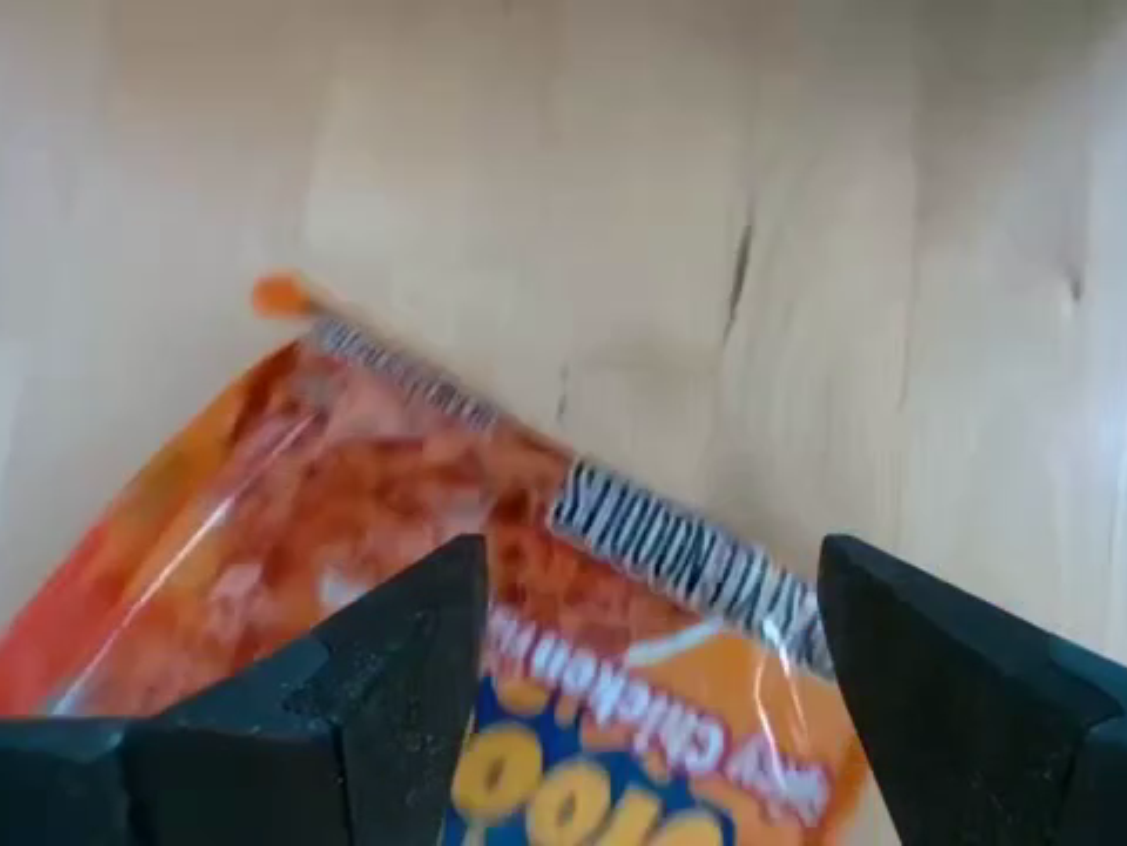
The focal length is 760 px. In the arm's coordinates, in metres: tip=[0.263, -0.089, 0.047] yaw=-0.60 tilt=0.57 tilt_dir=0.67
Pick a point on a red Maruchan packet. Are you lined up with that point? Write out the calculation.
Red Maruchan packet: at (658, 715)
Spot straight below the gripper: (613, 566)
Offset right in the image ≈ 0.008 m
Offset up in the image ≈ -0.025 m
Image right, in the arm's axes = (cos(yaw), sin(yaw)) = (cos(-0.60), sin(-0.60)) = (0.825, -0.565)
Image up, in the arm's axes = (-sin(yaw), cos(yaw)) = (0.565, 0.825)
Move = offset right × image right + offset up × image up = 0.008 × (0.825, -0.565) + (-0.025) × (0.565, 0.825) = (-0.008, -0.025) m
Target = tip + move = (0.263, -0.089) + (-0.008, -0.025) = (0.255, -0.114) m
Distance to move = √((-0.008)² + (-0.025)²) = 0.026 m
Lined up (within 0.02 m)? 0.026 ≥ 0.02, so no
